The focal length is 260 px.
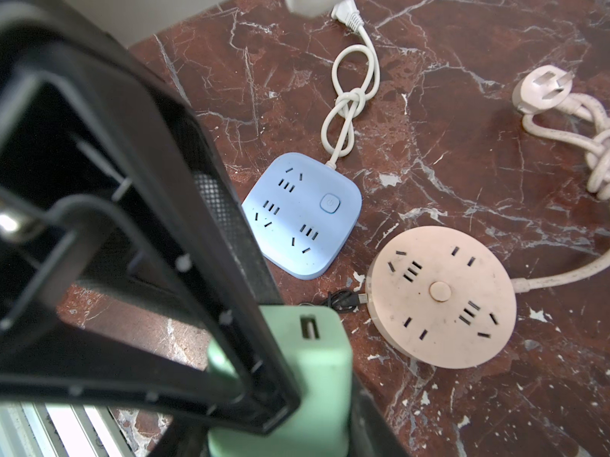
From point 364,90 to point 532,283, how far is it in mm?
228

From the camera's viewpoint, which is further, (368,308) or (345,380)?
(368,308)

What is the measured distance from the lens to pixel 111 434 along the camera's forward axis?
212mm

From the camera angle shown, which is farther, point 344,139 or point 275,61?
point 275,61

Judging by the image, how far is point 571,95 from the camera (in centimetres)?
26.2

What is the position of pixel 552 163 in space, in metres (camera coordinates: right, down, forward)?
(0.228, -0.057, 0.271)

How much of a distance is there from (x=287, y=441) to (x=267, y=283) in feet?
0.138

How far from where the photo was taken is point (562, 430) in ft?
0.679

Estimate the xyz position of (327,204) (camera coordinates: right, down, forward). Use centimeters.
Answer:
(1.8, -2.0, 23.6)

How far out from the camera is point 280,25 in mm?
357

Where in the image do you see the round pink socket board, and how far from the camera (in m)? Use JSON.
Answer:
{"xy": [440, 296], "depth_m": 0.210}

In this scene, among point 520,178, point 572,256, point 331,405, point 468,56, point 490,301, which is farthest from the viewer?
point 468,56

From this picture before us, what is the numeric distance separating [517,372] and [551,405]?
26 mm

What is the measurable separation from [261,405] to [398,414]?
19.9 cm

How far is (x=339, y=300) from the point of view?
0.734ft

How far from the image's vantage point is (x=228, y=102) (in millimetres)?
322

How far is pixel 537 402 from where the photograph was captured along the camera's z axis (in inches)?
8.36

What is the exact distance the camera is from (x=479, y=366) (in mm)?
221
